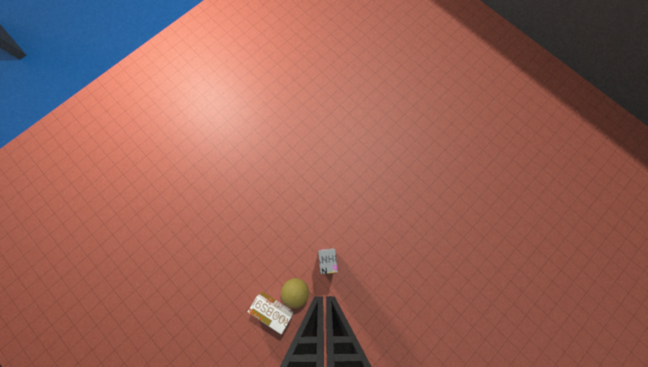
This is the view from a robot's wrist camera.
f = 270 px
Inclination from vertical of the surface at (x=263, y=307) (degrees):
90°
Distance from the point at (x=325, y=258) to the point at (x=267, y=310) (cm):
13.1 cm
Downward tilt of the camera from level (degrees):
77°
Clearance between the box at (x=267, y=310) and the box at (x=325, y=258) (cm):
8.4 cm
